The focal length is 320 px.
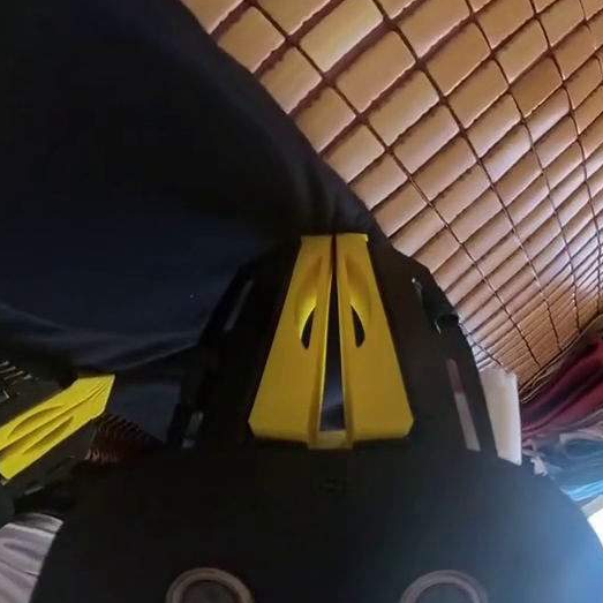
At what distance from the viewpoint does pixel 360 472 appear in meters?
0.05

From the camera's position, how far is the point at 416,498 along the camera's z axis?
0.157 feet

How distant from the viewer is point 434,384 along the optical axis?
0.223ft

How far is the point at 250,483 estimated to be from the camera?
52 mm

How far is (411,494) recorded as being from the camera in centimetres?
4.8

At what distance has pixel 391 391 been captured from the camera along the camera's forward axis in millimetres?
68

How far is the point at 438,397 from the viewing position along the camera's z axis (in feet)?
0.22

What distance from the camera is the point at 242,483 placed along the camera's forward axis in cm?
5.2
